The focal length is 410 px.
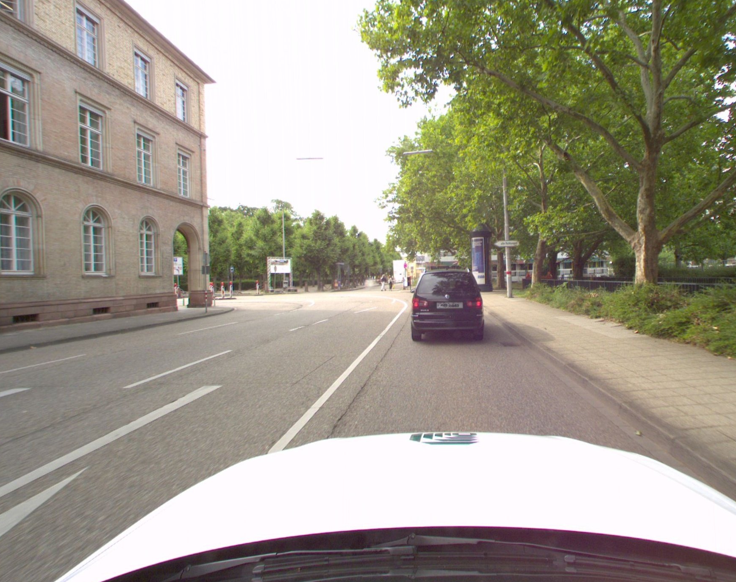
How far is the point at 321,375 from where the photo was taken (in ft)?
22.3

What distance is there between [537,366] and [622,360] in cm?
134

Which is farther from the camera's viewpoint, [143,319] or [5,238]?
[143,319]

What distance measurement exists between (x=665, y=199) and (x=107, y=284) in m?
24.0

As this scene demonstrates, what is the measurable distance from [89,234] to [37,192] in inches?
106

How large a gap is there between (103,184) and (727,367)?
2162 centimetres

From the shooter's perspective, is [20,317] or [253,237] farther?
[253,237]

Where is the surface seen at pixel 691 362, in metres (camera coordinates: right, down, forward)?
(4.84, 1.06, 5.43)

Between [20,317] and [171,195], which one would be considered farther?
[171,195]

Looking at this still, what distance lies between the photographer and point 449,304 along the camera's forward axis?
8895 millimetres

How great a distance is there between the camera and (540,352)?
759 centimetres

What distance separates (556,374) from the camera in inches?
241

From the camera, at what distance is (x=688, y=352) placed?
602cm

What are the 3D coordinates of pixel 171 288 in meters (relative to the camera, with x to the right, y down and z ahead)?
(-9.75, -0.15, 23.26)

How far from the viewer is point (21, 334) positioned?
48.7 ft

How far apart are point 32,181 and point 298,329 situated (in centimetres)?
1087

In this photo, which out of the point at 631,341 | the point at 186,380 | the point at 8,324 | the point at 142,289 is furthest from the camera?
the point at 142,289

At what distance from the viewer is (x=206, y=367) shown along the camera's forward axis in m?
7.85

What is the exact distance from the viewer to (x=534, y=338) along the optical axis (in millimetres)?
8603

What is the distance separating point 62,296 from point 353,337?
40.5 ft

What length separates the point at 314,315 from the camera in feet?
57.5

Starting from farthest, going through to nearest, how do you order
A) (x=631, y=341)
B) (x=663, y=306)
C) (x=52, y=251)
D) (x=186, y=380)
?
1. (x=52, y=251)
2. (x=663, y=306)
3. (x=631, y=341)
4. (x=186, y=380)

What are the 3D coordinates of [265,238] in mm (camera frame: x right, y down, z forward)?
(-11635, -6201, 51819)
